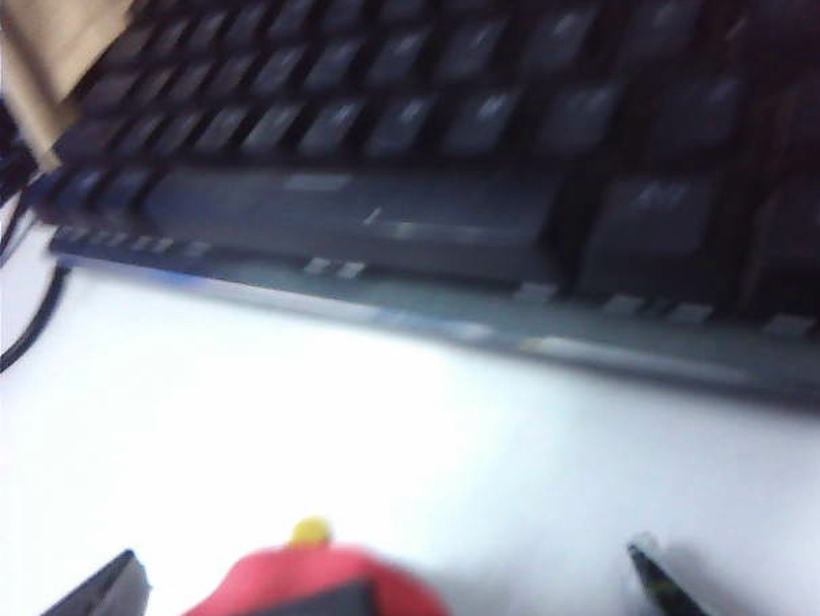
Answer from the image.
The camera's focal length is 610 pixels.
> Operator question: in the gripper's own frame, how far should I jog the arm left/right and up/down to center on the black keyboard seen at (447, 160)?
Go 0.009 m right and 0.047 m up.
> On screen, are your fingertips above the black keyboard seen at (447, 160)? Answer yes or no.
No.
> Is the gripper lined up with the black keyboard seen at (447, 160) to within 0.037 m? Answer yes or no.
No.
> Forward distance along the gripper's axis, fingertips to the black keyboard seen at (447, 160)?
About 0.053 m along the axis.
